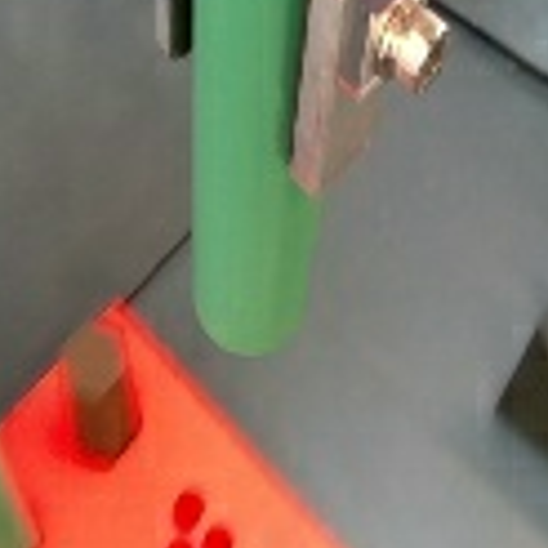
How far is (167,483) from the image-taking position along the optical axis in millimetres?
361

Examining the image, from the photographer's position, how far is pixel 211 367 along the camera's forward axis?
44.9 cm

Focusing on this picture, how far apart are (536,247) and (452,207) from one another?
0.061 m

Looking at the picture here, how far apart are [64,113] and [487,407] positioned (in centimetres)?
29.8

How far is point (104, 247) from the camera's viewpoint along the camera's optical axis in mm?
446

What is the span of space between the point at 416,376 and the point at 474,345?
4.4cm

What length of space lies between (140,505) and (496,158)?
1.117ft

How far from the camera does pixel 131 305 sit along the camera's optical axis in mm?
463

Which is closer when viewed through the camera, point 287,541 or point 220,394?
point 287,541

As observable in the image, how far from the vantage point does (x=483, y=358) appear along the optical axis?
46.6 cm

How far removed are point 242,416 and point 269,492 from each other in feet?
0.252

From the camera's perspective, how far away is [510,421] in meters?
0.447

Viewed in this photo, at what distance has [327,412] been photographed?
44.2cm

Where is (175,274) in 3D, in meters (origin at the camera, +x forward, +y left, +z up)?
(0.477, 0.068, 0.000)

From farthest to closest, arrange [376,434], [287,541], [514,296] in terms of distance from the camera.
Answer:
1. [514,296]
2. [376,434]
3. [287,541]

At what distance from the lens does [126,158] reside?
1.483ft

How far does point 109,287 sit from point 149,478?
12.2cm

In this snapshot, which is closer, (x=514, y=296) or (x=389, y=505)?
(x=389, y=505)

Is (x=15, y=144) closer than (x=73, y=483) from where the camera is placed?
No

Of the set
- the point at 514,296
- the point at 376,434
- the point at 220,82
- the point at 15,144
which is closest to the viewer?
the point at 220,82

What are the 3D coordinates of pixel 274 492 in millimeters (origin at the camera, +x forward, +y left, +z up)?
(363, 1, -84)

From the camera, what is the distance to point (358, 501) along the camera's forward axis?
41.8cm

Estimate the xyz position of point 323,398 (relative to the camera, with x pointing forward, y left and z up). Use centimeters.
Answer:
(44.5, -3.0, -5.8)
